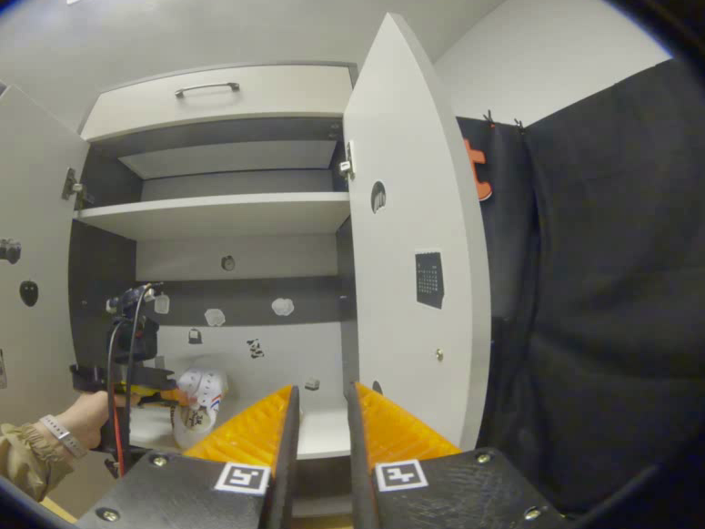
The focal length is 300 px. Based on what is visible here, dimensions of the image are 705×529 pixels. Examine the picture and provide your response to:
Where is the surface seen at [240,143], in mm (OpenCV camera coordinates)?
(-217, -276, 506)

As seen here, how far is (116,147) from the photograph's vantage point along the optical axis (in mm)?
382

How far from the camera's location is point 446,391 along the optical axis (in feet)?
0.540

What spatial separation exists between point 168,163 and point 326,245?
440 mm

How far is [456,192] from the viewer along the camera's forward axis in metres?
0.156

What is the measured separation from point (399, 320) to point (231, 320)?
49.8 cm

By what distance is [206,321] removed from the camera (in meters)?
0.605

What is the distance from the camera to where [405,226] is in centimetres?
23.1

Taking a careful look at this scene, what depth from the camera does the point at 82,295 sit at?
1.133ft

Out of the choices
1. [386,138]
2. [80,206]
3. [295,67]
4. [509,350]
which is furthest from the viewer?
[509,350]

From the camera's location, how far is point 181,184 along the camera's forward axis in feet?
2.051

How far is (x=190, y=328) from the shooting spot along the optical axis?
1.947ft

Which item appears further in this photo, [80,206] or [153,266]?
[153,266]

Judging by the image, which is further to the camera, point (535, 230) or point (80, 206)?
point (535, 230)

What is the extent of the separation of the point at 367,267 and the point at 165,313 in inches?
21.16

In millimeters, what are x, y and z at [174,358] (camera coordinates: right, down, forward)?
(-421, 258, 572)

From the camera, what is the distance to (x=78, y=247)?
0.339m

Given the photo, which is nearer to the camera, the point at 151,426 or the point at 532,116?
the point at 151,426

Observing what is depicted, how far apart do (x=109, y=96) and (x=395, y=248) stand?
2.139 feet

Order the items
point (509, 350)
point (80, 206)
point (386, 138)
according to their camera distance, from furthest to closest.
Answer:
point (509, 350), point (80, 206), point (386, 138)

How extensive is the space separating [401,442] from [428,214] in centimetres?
15.5

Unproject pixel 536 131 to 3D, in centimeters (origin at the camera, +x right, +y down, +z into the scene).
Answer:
(77.7, -61.2, 91.4)

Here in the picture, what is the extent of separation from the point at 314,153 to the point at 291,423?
2.011 feet
